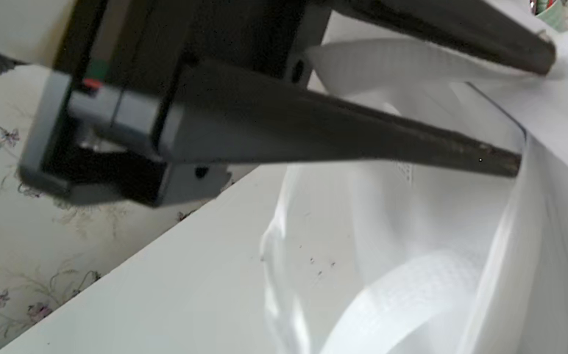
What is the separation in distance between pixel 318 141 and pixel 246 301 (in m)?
0.474

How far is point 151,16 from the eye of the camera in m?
0.111

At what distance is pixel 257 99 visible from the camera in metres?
0.112

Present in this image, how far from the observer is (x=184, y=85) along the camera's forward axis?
0.112 m

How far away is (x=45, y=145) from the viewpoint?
4.95 inches

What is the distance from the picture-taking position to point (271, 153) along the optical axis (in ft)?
0.374

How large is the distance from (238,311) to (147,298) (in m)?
0.146

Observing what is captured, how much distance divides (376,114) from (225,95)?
0.032m

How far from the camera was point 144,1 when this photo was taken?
4.34 inches

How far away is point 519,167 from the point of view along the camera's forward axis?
0.372 ft

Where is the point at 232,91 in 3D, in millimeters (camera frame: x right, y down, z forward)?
(-9, -17, 112)

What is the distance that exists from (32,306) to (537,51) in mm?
780

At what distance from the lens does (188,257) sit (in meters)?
0.692

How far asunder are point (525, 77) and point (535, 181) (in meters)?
0.027

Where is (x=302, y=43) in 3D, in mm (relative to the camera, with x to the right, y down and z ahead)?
(6, -36, 145)

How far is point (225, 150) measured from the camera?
11.3 cm

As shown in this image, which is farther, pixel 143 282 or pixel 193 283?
pixel 143 282

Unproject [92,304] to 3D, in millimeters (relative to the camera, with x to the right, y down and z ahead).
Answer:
(-205, 133, 711)
